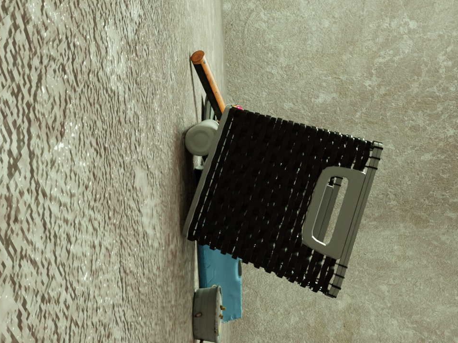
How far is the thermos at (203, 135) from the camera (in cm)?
83.4
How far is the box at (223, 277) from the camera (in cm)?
92.0
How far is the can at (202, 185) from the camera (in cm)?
88.4
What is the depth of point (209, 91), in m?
0.947
